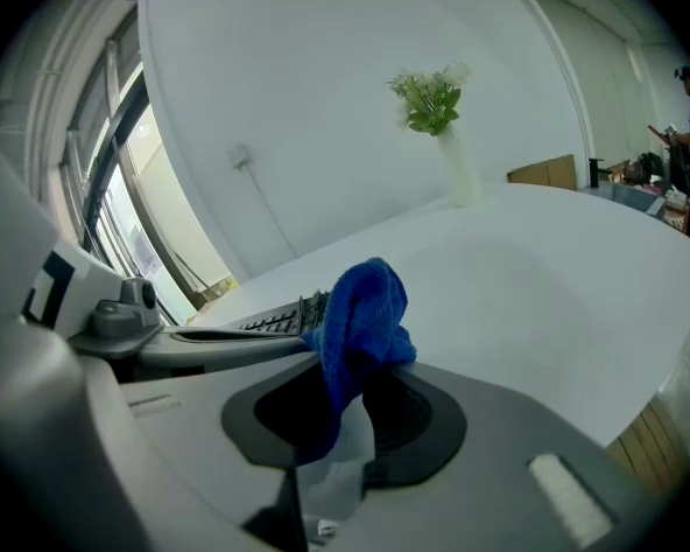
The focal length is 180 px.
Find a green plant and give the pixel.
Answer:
(430, 99)

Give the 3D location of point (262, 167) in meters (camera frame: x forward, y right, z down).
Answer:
(0.601, -0.336, -0.434)

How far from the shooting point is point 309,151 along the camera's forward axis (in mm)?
567

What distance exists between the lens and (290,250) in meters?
0.768

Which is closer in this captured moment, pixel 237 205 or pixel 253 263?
pixel 237 205

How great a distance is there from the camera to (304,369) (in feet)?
0.265

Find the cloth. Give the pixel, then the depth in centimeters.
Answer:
(363, 315), 8.1 centimeters

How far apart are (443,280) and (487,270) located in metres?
0.053

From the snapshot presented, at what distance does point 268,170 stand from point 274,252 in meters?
0.357

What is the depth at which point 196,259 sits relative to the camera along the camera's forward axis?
3.937 ft

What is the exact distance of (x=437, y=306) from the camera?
16.7cm

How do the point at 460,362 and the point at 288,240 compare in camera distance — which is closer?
the point at 460,362

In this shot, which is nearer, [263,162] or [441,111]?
[441,111]

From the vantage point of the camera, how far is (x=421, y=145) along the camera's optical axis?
0.525 m

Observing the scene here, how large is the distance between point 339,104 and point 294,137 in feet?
0.690

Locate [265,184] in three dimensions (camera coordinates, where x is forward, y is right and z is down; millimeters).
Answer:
(636, -332, -371)

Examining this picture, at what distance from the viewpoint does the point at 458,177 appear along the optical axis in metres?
0.305

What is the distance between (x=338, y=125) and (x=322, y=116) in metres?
0.073

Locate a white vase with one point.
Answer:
[457,172]

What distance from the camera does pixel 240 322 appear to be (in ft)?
0.945
